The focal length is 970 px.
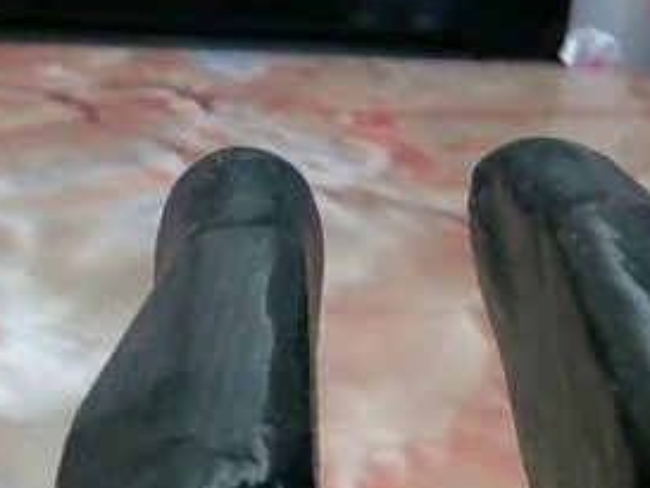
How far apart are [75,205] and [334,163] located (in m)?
0.16

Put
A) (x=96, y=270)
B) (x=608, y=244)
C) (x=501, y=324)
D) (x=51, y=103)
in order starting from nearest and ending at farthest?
(x=608, y=244), (x=501, y=324), (x=96, y=270), (x=51, y=103)

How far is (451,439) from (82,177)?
292 mm

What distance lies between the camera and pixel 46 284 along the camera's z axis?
0.41 meters

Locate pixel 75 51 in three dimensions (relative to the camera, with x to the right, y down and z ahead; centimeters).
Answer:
(-21.9, -16.8, 82.6)

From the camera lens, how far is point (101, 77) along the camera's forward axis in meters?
0.75

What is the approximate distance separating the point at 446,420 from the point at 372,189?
0.733ft

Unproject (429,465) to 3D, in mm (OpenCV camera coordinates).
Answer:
(33, 71, 309)

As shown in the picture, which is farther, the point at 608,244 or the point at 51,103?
the point at 51,103

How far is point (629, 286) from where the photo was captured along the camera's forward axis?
0.07 meters

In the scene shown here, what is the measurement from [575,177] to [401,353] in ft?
0.94

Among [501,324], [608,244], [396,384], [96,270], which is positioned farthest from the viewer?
[96,270]

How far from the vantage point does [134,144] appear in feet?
1.95

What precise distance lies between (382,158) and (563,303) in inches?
20.29

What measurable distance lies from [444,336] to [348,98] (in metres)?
0.37

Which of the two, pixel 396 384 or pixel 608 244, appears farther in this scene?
pixel 396 384

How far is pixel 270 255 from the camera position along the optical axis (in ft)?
0.26

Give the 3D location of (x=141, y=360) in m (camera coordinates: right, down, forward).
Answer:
(-0.013, 0.008, 0.068)

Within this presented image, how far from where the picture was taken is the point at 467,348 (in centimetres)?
37.5

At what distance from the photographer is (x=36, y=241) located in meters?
0.45

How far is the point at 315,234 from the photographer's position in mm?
93

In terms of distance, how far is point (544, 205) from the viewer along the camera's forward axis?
8.5cm

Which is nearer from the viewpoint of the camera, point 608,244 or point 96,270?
point 608,244
